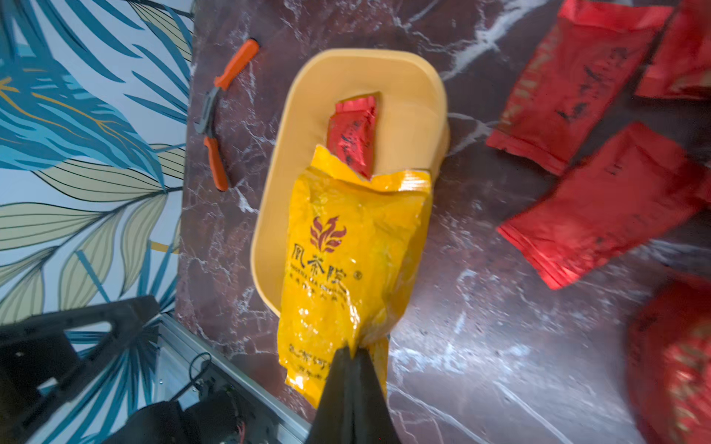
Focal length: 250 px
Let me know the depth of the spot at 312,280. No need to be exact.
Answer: about 4 in
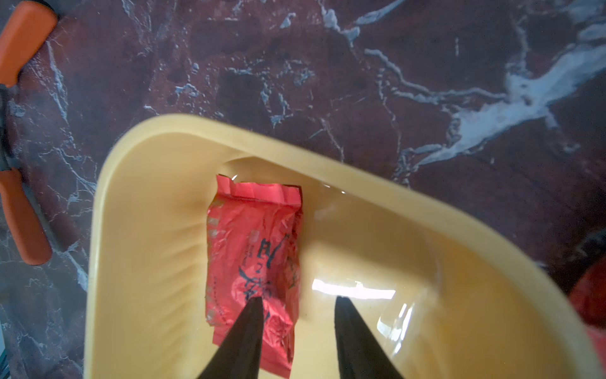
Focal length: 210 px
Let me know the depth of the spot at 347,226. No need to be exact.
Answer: about 5 in
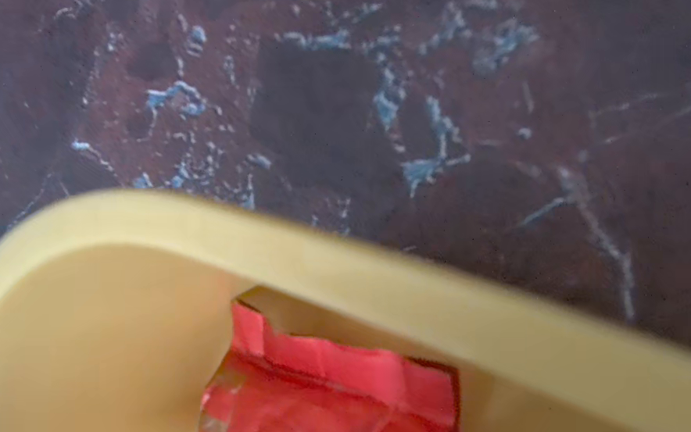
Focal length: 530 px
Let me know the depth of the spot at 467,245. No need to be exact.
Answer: about 4 in
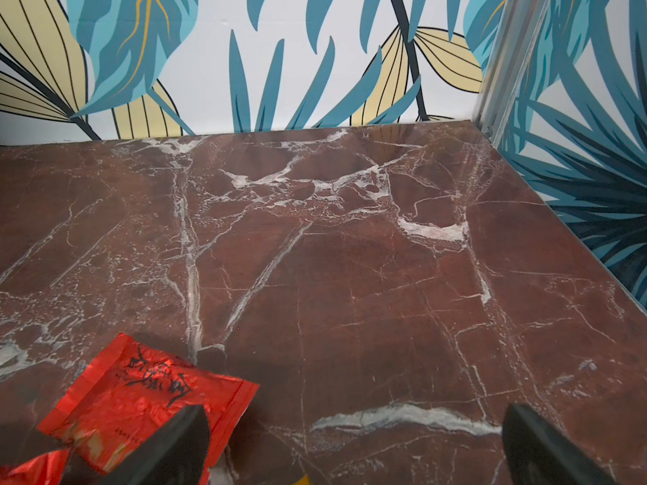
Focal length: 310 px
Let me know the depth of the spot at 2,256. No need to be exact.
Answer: about 11 in
